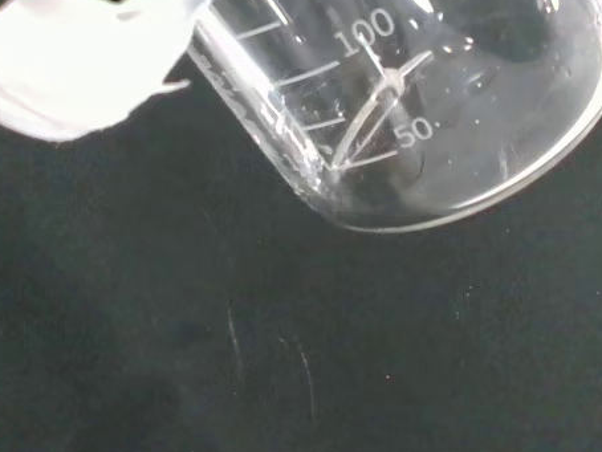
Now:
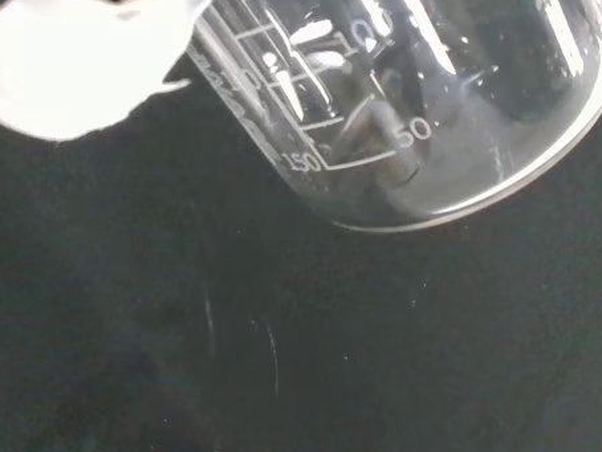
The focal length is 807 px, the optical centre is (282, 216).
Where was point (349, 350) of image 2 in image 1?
[391, 368]
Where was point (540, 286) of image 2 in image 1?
[594, 292]
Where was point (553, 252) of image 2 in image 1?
out of view
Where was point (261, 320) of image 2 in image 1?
[292, 337]
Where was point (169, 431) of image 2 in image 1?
out of view
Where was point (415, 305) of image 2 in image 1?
[460, 316]
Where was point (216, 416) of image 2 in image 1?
[249, 447]
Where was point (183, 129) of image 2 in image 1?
[192, 132]
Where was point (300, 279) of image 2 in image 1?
[331, 291]
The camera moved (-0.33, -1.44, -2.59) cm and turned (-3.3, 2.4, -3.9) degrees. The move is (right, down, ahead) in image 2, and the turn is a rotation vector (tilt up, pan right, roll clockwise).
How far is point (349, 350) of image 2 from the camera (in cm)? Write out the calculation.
Match in image 1: (391, 368)
Lens distortion: small
Corrected for the turn = (391, 368) rotated by (3.3, -2.4, 3.9) degrees = (347, 326)
Shift in y = 326 − 350 = -24 px
Pixels from centre = 326 − 216 = 110 px
Depth = (focal length × move down − pixels from centre × move ahead) / shift = (807 × (-1.44) − 110 × (-2.59)) / (-24) = (-1162.08 − (-284.9)) / (-24) = -877.18 / (-24) = 36.5 cm
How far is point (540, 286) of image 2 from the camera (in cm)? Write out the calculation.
Match in image 1: (594, 292)
Lens distortion: small
Corrected for the turn = (594, 292) rotated by (3.3, -2.4, 3.9) degrees = (550, 264)
Shift in y = 264 − 286 = -22 px
Pixels from centre = 264 − 216 = 48 px
Depth = (focal length × move down − pixels from centre × move ahead) / shift = (807 × (-1.44) − 48 × (-2.59)) / (-22) = (-1162.08 − (-124.32)) / (-22) = -1037.76 / (-22) = 47.2 cm
